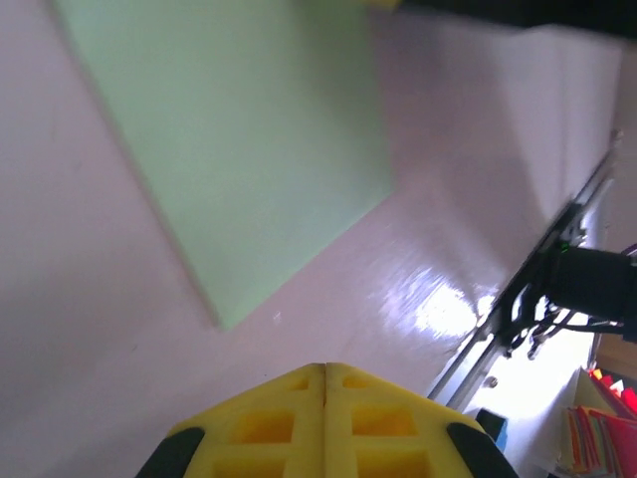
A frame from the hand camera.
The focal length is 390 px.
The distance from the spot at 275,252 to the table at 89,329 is 60 millimetres.
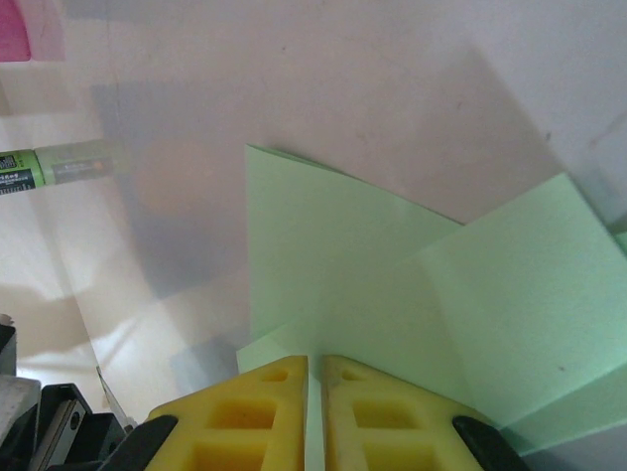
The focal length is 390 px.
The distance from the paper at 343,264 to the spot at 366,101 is 33 millimetres.
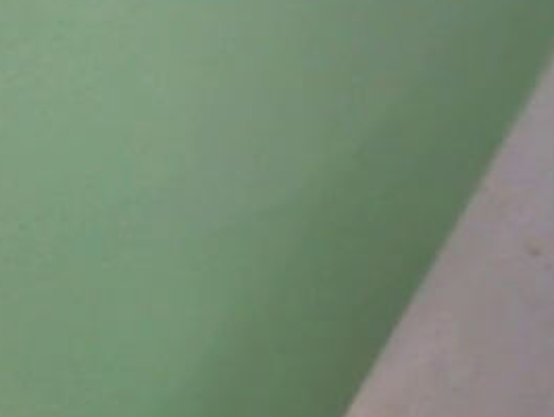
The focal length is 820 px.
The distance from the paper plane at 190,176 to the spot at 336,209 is 20 millimetres.
